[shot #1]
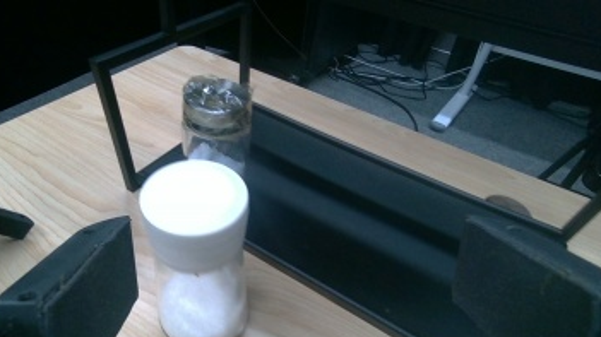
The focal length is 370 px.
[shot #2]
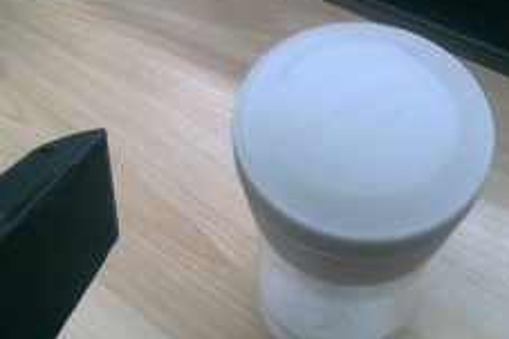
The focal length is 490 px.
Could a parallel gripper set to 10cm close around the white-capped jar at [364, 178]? Yes.
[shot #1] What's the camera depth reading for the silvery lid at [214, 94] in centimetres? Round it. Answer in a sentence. The silvery lid at [214, 94] appears at a camera distance of 28cm.
